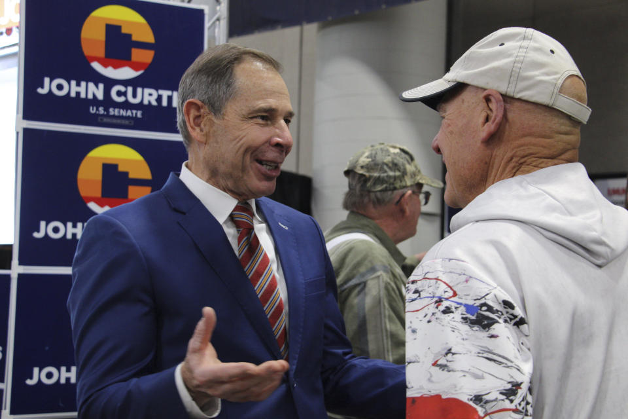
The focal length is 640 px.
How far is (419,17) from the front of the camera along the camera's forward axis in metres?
6.81

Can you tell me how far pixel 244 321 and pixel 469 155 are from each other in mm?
669

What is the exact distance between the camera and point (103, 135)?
2879 mm

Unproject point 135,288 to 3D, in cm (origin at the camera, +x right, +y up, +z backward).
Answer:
(-41, -18, -144)

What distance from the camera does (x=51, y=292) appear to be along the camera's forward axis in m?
2.78

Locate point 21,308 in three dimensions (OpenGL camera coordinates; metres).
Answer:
(-1.27, -0.43, -2.75)

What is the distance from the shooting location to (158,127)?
9.82 ft

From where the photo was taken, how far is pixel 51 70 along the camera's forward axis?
282 cm

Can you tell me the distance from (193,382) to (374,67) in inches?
230

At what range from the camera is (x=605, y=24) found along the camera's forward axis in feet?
23.6

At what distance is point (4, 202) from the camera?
11.9 feet

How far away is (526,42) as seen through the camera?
4.12 feet

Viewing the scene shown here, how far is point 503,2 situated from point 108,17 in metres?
6.21

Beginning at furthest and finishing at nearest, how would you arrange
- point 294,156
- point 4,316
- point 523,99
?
point 294,156 > point 4,316 > point 523,99

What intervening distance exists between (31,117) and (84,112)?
0.72ft

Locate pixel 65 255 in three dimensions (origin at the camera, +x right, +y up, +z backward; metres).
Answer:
(-1.10, -0.20, -2.81)

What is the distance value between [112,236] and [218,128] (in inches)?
17.1

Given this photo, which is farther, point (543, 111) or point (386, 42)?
point (386, 42)

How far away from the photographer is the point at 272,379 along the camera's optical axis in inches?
49.1

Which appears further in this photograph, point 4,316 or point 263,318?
point 4,316

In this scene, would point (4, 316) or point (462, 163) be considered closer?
point (462, 163)

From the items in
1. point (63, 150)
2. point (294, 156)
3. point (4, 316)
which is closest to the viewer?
point (63, 150)

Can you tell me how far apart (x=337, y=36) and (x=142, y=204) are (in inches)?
227
